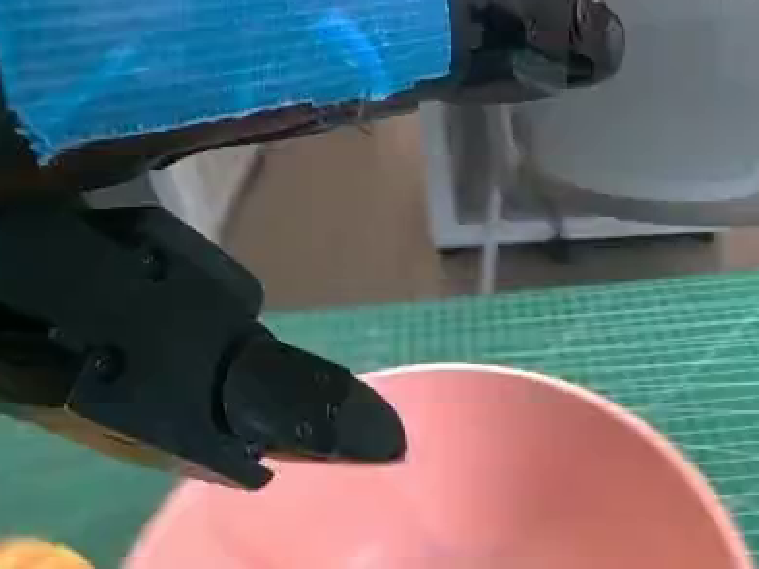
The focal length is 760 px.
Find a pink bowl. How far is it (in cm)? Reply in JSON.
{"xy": [469, 527], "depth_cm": 31.8}
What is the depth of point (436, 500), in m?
0.317
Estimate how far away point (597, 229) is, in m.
1.576
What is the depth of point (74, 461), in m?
0.414
